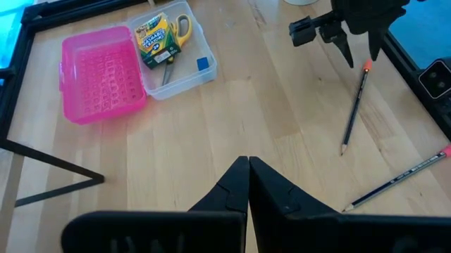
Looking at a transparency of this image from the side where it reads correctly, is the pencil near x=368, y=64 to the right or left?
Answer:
right
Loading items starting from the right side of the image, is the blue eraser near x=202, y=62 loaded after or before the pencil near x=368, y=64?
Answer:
after
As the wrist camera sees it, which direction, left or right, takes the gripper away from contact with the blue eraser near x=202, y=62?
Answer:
right
